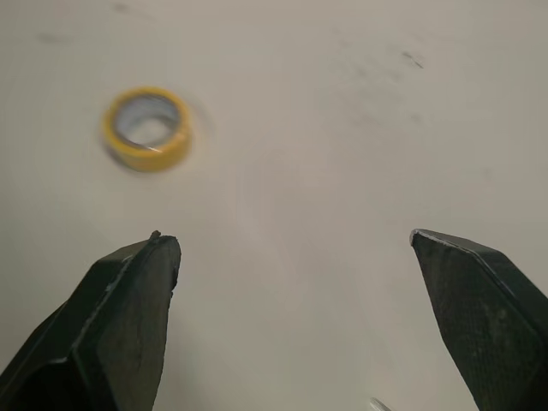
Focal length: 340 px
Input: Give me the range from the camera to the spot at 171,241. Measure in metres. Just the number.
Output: 0.097
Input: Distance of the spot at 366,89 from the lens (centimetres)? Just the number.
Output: 23.4
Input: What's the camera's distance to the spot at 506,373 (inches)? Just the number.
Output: 2.4
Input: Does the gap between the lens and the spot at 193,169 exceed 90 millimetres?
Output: Yep.
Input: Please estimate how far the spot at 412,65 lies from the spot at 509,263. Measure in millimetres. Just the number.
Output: 220
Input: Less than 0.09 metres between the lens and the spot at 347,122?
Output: Nope.
